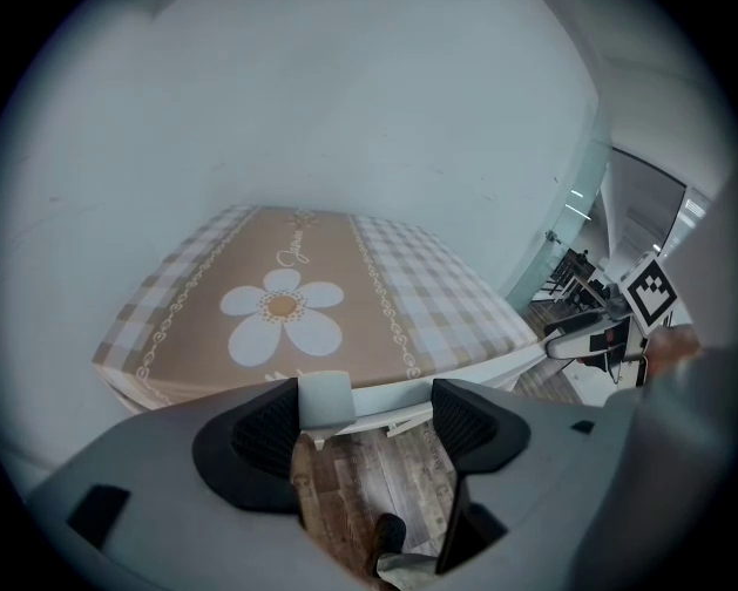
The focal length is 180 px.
Need the farther of the white post at (324, 401) and the surface at (418, 222) from the camera.
A. the white post at (324, 401) B. the surface at (418, 222)
B.

How far back from the lens is the surface at (379, 384)?
A. 195 cm B. 19 cm C. 89 cm D. 41 cm
B.

Estimate the camera's range to the surface at (488, 307).
A. 61 cm B. 105 cm C. 36 cm
C.

Am I right that the surface at (513, 188) is closer to the camera than the surface at (465, 311), or not?
A. Yes B. No
B.

Guess how far the surface at (432, 285) is from the lens.
A. 37 cm B. 87 cm C. 56 cm
A.

Is the surface at (474, 249) more distant from the camera than 200 cm?
A. No B. Yes
A.

